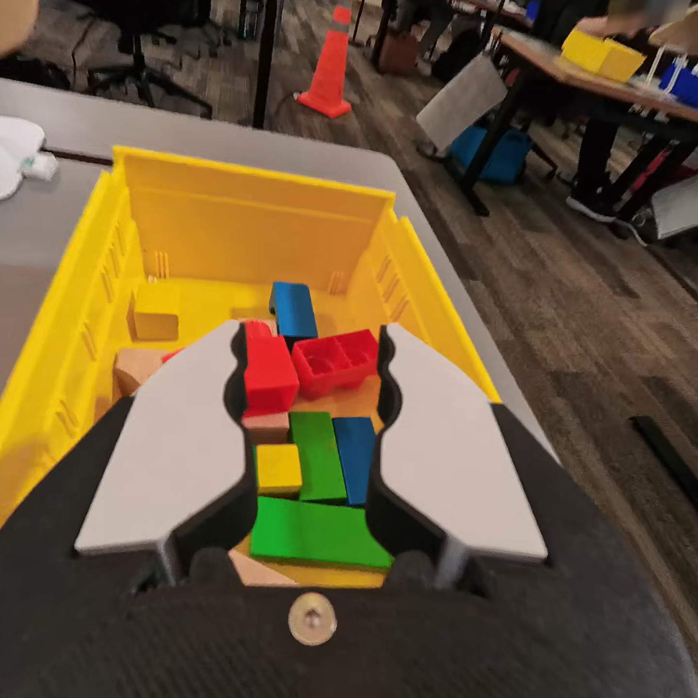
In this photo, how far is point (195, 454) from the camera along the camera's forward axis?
0.248 feet

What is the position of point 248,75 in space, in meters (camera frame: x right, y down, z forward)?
(-0.734, -1.943, 2.720)

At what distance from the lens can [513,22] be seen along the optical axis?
3310 mm

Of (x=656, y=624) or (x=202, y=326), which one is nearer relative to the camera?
(x=656, y=624)

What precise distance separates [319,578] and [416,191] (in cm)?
228.3

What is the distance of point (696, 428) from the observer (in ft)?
5.12

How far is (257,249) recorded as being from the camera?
332 mm

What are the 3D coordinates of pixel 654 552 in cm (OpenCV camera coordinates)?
(81.0, 54.9, 114.6)

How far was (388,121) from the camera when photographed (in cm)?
289.7

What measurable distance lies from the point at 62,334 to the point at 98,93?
7.769ft

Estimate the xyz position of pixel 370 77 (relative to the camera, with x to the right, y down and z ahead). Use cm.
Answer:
(15.9, -242.8, 353.4)

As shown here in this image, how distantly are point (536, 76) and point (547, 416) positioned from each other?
168.2 cm

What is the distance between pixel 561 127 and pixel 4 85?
4816 mm

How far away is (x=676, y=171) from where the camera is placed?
9.081 ft

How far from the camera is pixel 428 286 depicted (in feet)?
0.88

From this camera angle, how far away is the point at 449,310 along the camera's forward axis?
24.8cm

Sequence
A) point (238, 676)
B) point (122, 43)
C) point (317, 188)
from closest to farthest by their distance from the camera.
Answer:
point (238, 676) → point (317, 188) → point (122, 43)

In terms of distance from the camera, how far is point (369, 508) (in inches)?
3.11

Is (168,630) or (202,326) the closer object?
(168,630)

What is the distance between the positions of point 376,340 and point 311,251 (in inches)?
4.20

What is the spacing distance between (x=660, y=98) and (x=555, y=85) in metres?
0.43

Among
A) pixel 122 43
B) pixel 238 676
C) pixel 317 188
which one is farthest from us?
pixel 122 43
